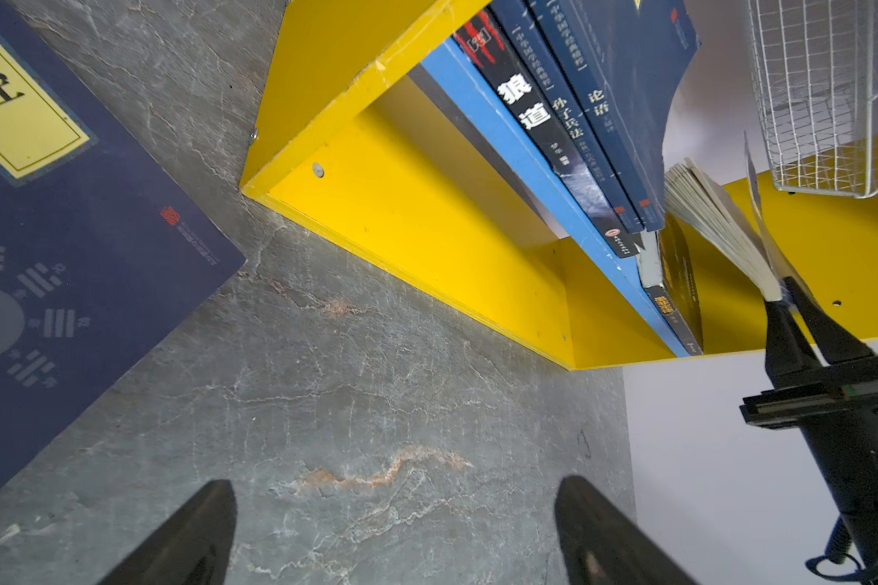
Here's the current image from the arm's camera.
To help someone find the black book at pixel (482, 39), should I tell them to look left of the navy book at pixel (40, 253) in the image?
no
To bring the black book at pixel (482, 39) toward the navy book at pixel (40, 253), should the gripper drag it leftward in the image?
yes
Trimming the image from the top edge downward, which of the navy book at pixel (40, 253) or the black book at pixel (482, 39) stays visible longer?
the navy book
